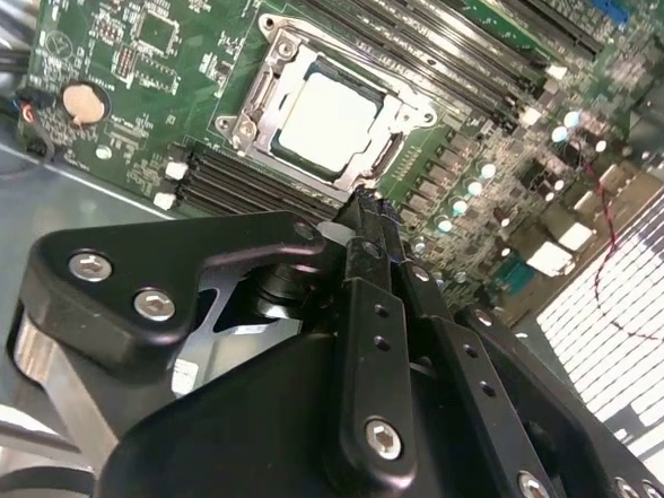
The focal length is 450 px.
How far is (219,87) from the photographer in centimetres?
22.8

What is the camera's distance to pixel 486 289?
29.7 cm

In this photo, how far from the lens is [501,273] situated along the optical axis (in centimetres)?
29.5

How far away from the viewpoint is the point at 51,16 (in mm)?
208

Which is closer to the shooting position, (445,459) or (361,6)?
(445,459)

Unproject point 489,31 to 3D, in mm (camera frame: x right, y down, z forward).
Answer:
(75, -104, 210)

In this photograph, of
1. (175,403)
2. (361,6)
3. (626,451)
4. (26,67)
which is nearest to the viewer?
(175,403)

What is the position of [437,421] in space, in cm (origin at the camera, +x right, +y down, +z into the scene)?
(1.9, 3.1, 7.9)

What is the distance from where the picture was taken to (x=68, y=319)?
0.216ft

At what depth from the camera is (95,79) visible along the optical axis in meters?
0.225

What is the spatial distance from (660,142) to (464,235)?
11.3cm

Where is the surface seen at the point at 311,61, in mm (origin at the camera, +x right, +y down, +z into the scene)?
(-10, -91, 216)

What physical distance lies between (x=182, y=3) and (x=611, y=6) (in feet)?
0.652

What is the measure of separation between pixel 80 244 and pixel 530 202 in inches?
9.99

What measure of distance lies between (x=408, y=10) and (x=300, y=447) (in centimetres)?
20.5

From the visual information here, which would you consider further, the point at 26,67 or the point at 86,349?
the point at 26,67

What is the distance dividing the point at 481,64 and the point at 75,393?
0.224 meters

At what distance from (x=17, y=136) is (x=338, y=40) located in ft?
0.585

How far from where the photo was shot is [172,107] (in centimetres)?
23.3

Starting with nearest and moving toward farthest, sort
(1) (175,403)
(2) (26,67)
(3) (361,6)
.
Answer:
(1) (175,403) → (3) (361,6) → (2) (26,67)

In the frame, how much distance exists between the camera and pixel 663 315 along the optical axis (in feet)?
0.658

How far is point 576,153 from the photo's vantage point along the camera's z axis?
23.8 centimetres

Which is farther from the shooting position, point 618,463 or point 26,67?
point 26,67
